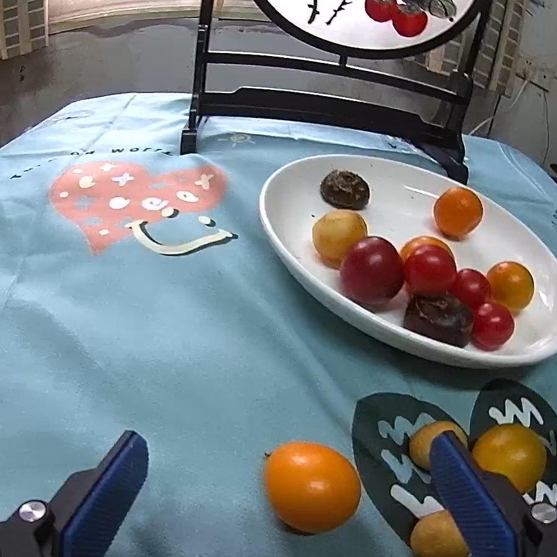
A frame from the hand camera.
[request] In the real world, how wide is the red tomato near (371,270)?
A: 71 mm
B: 35 mm
[reply] B: 35 mm
[request] Find the depth of the orange fruit near (312,483).
A: 547 mm
B: 264 mm
C: 1133 mm
D: 128 mm
[reply] D: 128 mm
[request] How far apart are the orange fruit near (312,483) and the white plate near (405,192) in real space, point to point?
A: 43 mm
B: 311 mm
C: 161 mm
D: 83 mm
[reply] B: 311 mm
